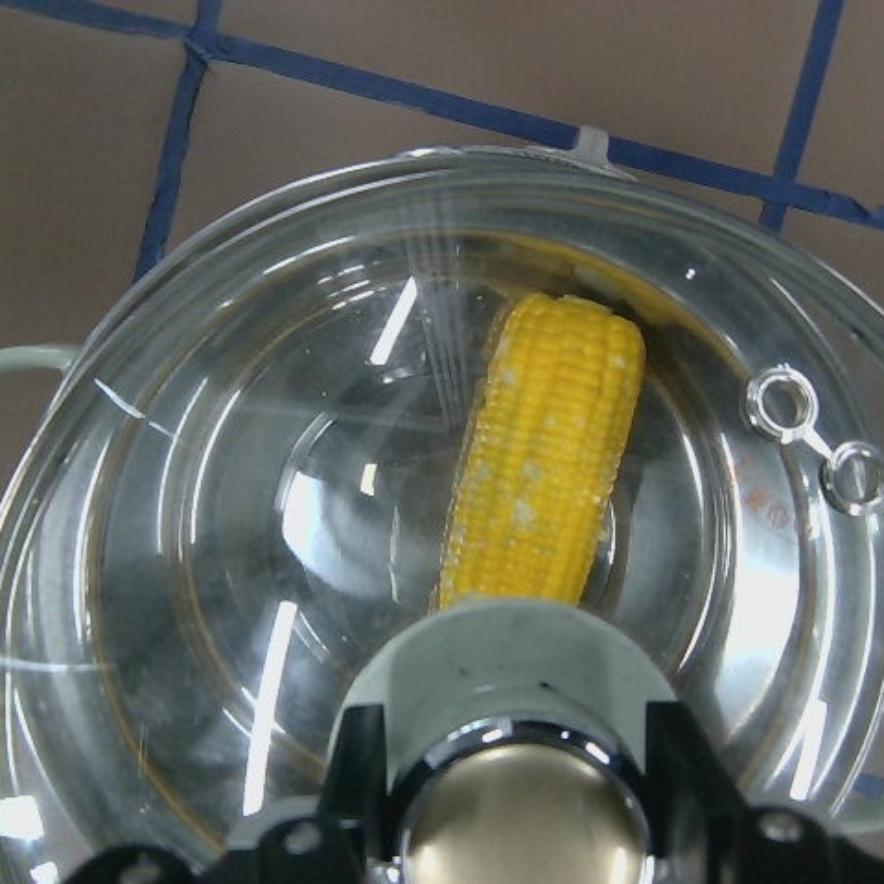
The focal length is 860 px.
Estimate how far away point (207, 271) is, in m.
0.193
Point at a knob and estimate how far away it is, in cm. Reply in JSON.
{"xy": [503, 838], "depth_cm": 13.2}
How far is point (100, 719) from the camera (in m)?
0.217
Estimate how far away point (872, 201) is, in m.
0.349
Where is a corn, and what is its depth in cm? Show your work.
Location: (549, 444)
Edge pixels: (467, 441), (614, 481)
Size in the image = √((614 − 467)² + (481 − 441)²) = 152 px
Physical size ≈ 4.8 cm
Distance from the camera = focal length × physical size / size in the image = 860 × 4.8 / 152 = 27.2 cm
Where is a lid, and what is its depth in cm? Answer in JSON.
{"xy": [229, 555], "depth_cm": 26.9}
